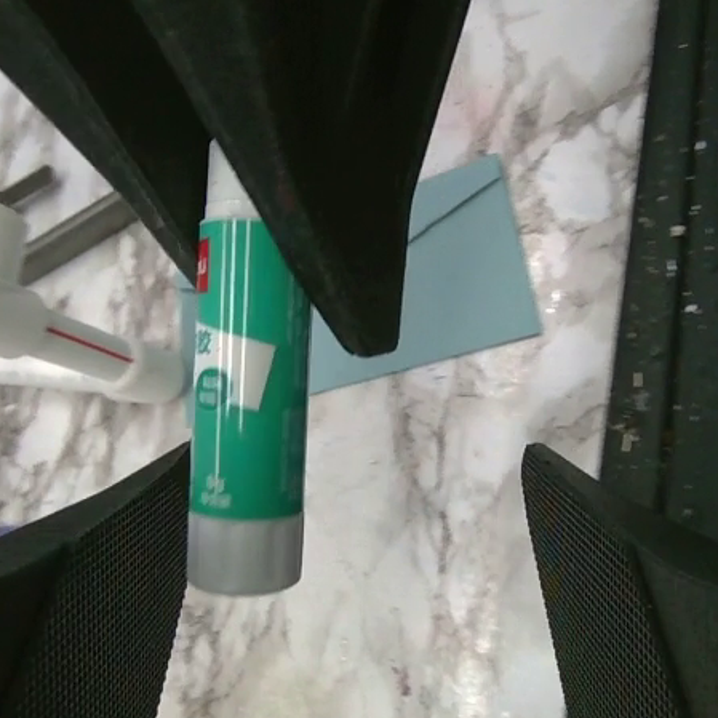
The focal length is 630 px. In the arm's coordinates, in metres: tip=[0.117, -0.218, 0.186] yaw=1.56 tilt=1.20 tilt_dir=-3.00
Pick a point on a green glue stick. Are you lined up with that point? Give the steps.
Green glue stick: pixel (247, 523)
Where the gripper would land if lowered vertically: (364, 458)
Gap right in the image ≈ 0.002 m
Gap up in the image ≈ -0.018 m
Image right, in the arm's axes = (cos(yaw), sin(yaw)) = (cos(1.56), sin(1.56)) = (0.011, 1.000)
Image up, in the arm's axes = (-sin(yaw), cos(yaw)) = (-1.000, 0.011)
Move = gap right × image right + gap up × image up = 0.002 × (0.011, 1.000) + (-0.018) × (-1.000, 0.011) = (0.018, 0.002) m
Goal = tip + move = (0.117, -0.218) + (0.018, 0.002) = (0.135, -0.216) m
Length of the move = √(0.018² + 0.002²) = 0.018 m
Lined up (within 0.02 m)? 0.018 < 0.02, so yes
